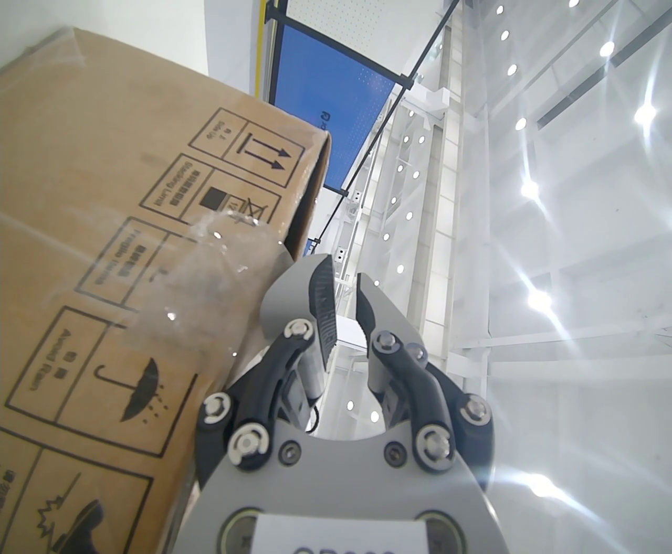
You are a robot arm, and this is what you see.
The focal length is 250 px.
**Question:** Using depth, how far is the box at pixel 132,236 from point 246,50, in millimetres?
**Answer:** 2242

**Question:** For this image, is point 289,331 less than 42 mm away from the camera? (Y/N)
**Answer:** N

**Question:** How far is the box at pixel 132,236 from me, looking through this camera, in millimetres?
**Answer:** 92

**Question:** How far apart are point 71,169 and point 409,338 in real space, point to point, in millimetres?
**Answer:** 148

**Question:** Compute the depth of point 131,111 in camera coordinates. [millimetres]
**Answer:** 112

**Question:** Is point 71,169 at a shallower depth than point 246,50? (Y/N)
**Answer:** Y

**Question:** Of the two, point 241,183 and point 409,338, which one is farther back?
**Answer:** point 241,183

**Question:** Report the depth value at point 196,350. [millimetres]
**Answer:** 85

